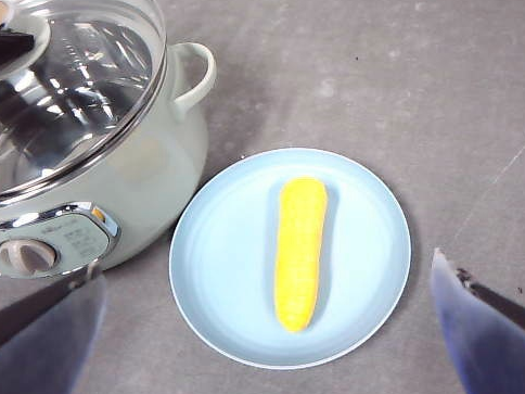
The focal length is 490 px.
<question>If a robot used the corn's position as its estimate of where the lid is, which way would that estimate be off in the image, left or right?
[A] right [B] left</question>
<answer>[A] right</answer>
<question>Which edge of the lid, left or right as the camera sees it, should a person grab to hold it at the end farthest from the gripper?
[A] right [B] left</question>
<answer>[B] left</answer>
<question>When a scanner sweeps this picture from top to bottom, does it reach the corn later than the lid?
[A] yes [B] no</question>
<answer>[A] yes</answer>
